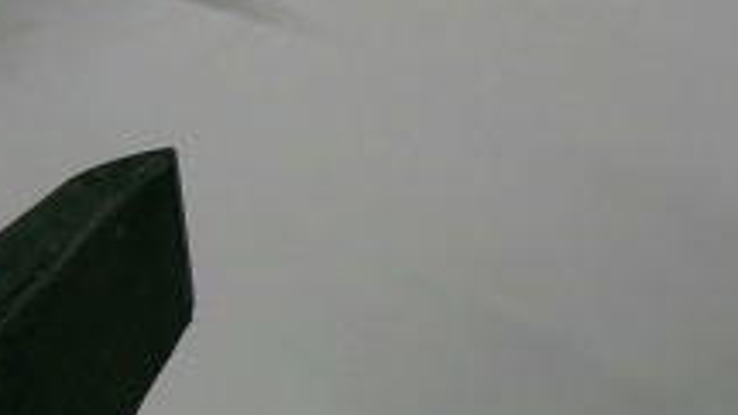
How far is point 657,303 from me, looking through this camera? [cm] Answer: Around 20.7cm.
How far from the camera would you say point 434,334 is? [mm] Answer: Roughly 215mm.
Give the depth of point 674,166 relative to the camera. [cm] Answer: 23.6cm.
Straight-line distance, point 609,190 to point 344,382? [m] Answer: About 0.102m.
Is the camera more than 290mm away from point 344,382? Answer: no
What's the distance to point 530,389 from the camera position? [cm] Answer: About 19.9cm.
